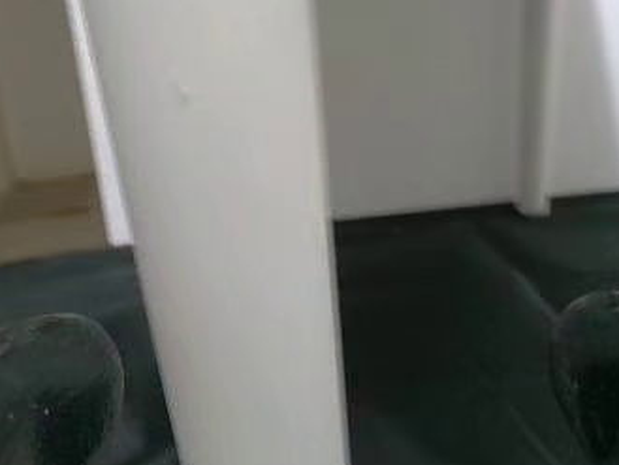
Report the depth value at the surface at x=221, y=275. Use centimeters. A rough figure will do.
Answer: 12 centimeters
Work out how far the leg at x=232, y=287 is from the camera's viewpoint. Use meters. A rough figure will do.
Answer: 0.12 meters
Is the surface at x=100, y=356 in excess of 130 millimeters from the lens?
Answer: No
